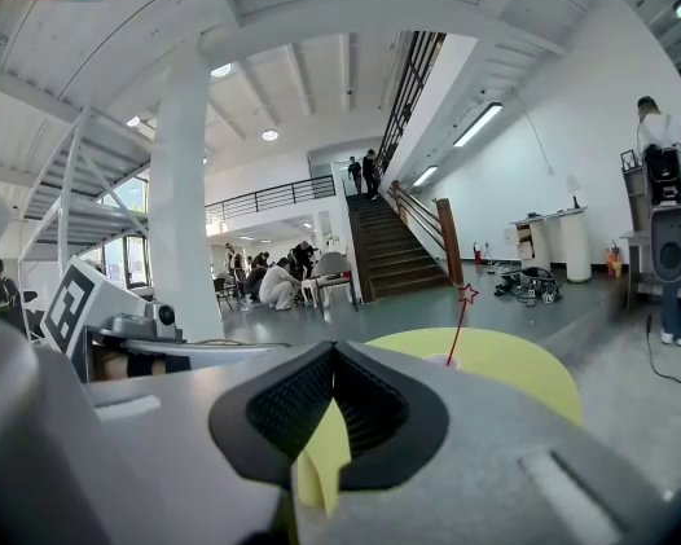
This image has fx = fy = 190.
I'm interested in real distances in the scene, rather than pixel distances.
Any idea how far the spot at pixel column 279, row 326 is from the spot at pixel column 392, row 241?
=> The straight-line distance between the spot at pixel column 279, row 326 and the spot at pixel column 392, row 241 is 8.7 feet.
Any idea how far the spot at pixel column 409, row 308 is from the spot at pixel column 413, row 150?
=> Straight-line distance, the spot at pixel column 409, row 308 to the spot at pixel column 413, row 150: 8.8 feet.
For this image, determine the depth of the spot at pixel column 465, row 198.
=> The spot at pixel column 465, row 198 is at a depth of 11.6 feet.
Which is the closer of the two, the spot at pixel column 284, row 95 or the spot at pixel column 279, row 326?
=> Looking at the spot at pixel column 284, row 95 and the spot at pixel column 279, row 326, what sits nearer the lens is the spot at pixel column 279, row 326.
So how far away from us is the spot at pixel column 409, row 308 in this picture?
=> Along the camera's viewing axis, the spot at pixel column 409, row 308 is 7.0 feet out.
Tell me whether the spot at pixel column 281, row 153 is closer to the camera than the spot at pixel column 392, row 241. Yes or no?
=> No.
